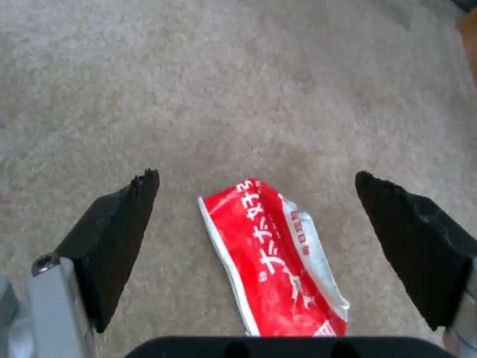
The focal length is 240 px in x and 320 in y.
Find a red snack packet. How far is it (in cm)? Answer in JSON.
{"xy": [266, 241], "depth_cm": 24.3}
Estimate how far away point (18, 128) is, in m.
0.209
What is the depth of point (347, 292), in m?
0.283
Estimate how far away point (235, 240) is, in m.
0.235
